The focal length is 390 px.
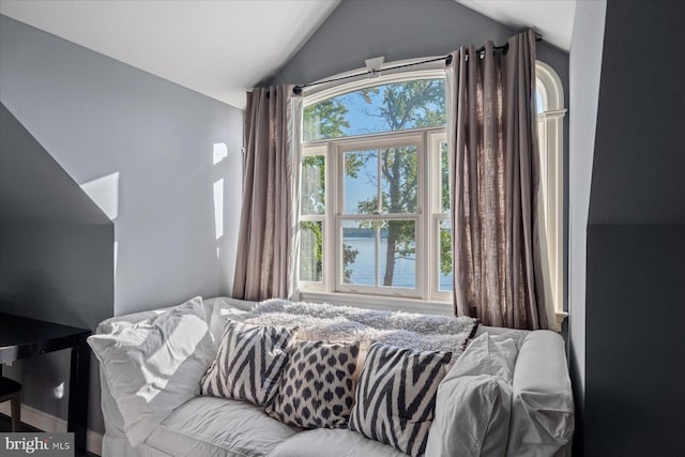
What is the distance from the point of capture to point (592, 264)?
1.17 metres

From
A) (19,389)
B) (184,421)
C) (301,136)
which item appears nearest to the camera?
(184,421)

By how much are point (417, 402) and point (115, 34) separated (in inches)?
97.2

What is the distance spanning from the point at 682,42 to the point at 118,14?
2430mm

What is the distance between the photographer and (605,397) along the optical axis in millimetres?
1161

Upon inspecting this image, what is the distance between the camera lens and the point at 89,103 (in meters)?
2.22

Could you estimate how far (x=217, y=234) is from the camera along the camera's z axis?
3.04 meters

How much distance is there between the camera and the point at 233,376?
78.3 inches

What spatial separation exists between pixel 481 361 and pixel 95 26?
255 cm

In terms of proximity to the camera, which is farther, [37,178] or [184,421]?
[37,178]

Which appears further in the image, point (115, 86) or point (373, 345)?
point (115, 86)

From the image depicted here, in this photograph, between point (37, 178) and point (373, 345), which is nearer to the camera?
point (373, 345)

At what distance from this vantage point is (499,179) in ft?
7.14

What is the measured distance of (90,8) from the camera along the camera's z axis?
2.02m

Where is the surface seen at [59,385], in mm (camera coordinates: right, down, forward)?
(-1806, 1003, 2492)

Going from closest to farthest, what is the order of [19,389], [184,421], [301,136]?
[184,421] → [19,389] → [301,136]

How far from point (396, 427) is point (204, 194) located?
6.96 ft

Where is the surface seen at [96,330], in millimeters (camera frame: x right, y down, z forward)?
(-1441, 597, 2293)

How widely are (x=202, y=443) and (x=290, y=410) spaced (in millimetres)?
392

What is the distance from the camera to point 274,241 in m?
2.90

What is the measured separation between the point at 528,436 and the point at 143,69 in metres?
2.76

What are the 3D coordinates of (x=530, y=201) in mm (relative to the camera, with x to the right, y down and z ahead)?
(1006, -143, 2092)

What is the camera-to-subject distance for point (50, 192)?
7.56 feet
